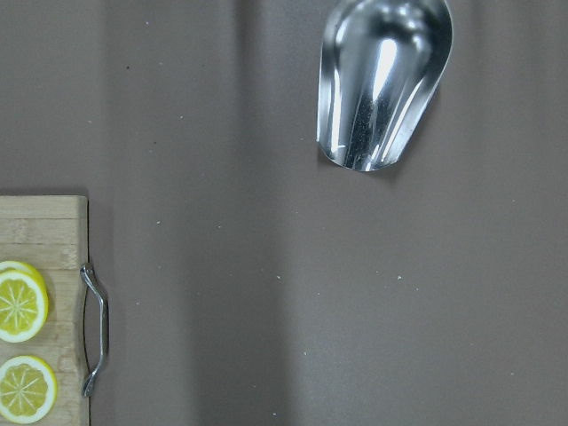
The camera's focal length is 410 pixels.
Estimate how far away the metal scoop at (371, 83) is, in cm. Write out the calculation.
Actual size ≈ 9.3 cm
Opposite edges: (318, 81), (438, 87)
Size in pixels = √((438 - 318)² + (87 - 81)²) = 120 px
Distance from the camera = focal length · actual size / size in pixels = 410 · 9.3 / 120 = 31.8 cm
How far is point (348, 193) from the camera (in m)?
0.356
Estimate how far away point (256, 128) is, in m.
0.363
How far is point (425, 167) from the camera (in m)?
0.350
